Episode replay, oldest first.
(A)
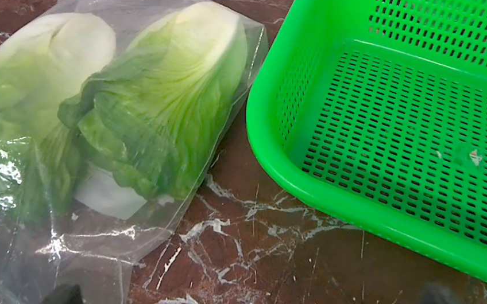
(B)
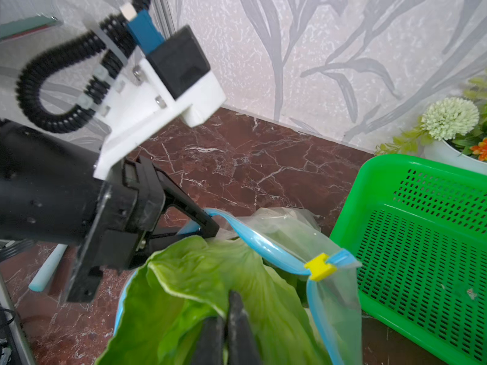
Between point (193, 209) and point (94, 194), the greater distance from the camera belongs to point (193, 209).
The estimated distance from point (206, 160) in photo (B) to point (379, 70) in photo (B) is 0.425 meters.
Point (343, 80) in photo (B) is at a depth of 0.493 meters.
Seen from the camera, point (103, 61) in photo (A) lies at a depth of 0.330 meters.
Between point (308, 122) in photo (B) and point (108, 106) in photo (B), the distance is 0.575 meters.
